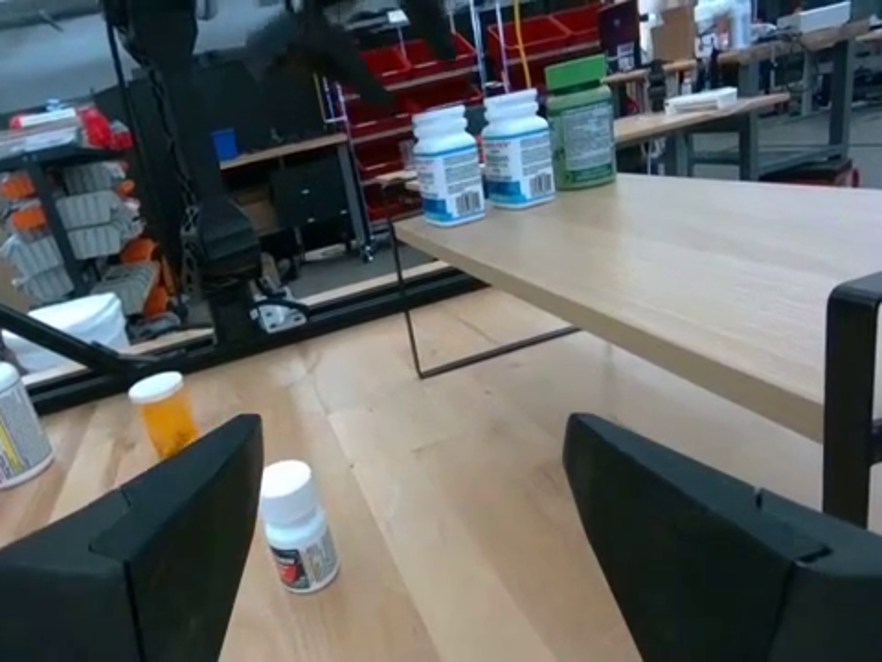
<question>Would sliding the white-capped medicine bottle located at [293, 515] rightward in the image start closing the horizontal gap to the small white-capped bottle located at [445, 148]?</question>
<answer>yes</answer>
<question>If someone said the small white-capped bottle located at [445, 148] is to the right of the white-capped medicine bottle located at [293, 515] in this photo, would they be right?</question>
<answer>yes</answer>
<question>With pixel rows counted downward from the top edge, which has the larger row number, the small white-capped bottle located at [445, 148] or the white-capped medicine bottle located at [293, 515]?</question>
<answer>the white-capped medicine bottle</answer>
